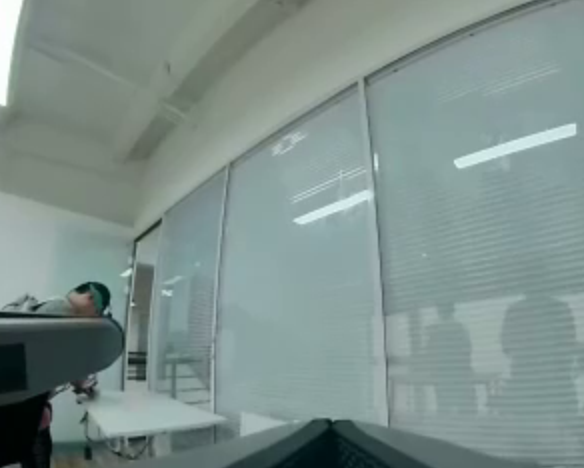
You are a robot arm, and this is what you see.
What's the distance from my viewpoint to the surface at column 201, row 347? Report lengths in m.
Approx. 1.706 meters.
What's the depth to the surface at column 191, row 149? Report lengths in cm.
Approx. 265.7 centimeters.
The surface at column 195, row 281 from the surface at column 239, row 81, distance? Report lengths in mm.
Approx. 1586 millimeters.
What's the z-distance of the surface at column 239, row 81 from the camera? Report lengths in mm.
Approx. 2356 millimeters.
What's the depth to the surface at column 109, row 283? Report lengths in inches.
Approx. 119.9 inches.
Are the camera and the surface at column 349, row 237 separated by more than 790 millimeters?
Yes.
